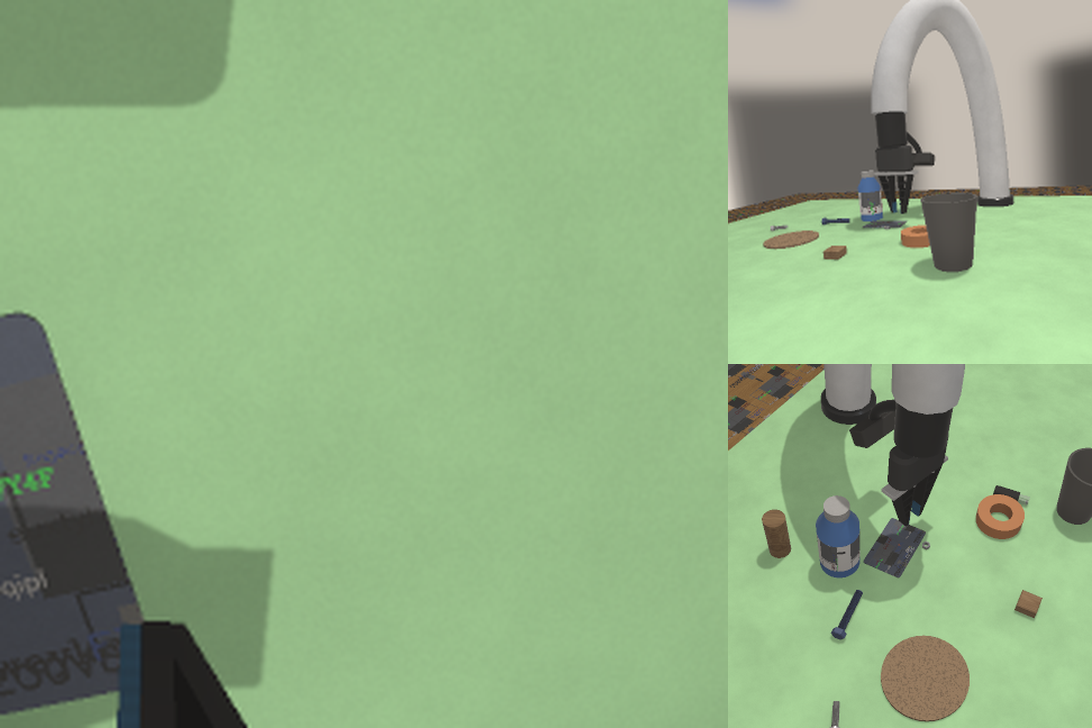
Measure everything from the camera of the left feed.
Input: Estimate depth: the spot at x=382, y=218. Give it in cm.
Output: 12.2 centimeters.
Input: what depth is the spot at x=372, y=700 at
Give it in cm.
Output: 14.6 centimeters.
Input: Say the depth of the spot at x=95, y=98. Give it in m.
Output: 0.111 meters.
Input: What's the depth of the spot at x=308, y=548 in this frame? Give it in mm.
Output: 136 millimeters.
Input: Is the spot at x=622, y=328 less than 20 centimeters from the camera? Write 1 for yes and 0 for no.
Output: 1
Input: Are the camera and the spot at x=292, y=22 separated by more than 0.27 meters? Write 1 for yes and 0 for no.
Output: 0
